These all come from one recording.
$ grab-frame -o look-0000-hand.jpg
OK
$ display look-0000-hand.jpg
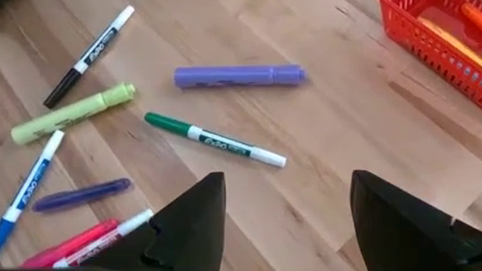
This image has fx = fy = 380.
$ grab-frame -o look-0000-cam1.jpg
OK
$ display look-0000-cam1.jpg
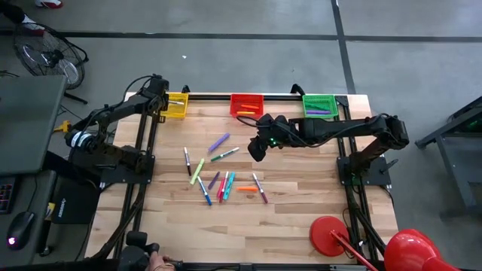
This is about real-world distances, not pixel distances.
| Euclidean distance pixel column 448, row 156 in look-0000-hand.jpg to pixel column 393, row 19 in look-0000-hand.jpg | 123 millimetres |
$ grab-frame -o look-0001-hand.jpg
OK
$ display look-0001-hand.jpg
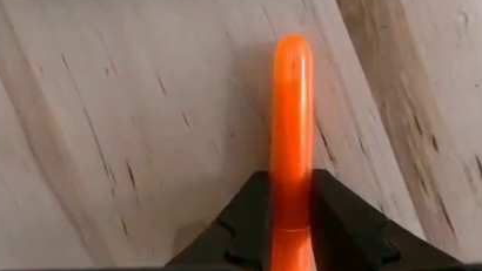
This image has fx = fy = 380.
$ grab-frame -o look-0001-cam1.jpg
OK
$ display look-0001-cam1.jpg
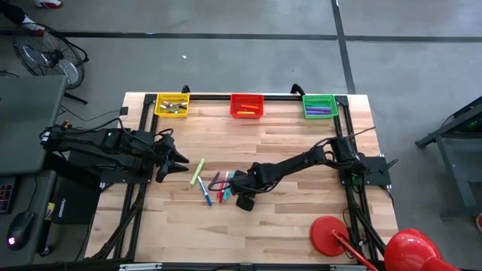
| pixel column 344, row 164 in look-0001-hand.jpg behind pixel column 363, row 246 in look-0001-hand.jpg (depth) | 30 millimetres |
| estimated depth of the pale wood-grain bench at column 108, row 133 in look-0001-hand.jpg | 94 millimetres |
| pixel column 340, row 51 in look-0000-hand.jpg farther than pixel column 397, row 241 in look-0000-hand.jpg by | 277 millimetres |
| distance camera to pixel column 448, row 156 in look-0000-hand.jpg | 303 millimetres |
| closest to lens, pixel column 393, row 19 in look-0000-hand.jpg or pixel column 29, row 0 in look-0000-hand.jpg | pixel column 393, row 19 in look-0000-hand.jpg |
